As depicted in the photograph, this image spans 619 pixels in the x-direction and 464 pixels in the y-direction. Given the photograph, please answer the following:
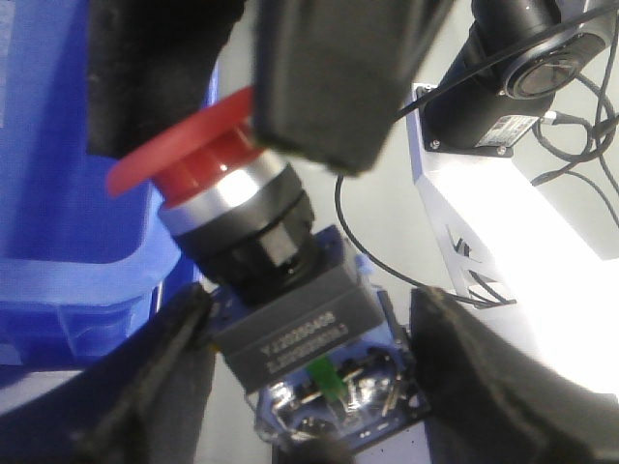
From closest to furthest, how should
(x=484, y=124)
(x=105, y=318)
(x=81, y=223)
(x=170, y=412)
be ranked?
(x=170, y=412) → (x=105, y=318) → (x=81, y=223) → (x=484, y=124)

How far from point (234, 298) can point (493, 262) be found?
1.355 feet

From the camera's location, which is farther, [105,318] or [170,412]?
[105,318]

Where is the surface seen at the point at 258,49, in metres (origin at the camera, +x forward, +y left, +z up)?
(0.081, 0.009, 0.028)

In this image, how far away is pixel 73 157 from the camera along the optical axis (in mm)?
350

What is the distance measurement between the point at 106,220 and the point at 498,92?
12.24 inches

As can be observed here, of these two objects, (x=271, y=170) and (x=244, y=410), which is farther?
(x=271, y=170)

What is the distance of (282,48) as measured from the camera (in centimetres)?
7.9

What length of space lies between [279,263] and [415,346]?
4.4 centimetres

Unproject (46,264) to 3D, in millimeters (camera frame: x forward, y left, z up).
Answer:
(167, 91, -18)

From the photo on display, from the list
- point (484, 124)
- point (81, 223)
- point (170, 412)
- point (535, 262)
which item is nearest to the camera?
point (170, 412)

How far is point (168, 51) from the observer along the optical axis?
0.411ft

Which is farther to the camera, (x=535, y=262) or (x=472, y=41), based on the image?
(x=535, y=262)

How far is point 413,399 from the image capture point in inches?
2.62

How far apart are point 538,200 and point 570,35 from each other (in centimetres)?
17.7

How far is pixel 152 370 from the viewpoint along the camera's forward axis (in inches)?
3.19

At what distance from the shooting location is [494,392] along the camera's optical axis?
0.075 meters

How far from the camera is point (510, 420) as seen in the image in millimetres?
69

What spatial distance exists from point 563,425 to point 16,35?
1.446 ft

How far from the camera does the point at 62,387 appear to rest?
0.250ft

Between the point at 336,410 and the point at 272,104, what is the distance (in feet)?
0.166

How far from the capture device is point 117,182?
0.092 m

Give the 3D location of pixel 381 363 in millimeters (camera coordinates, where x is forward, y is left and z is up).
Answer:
(78, -12, -25)
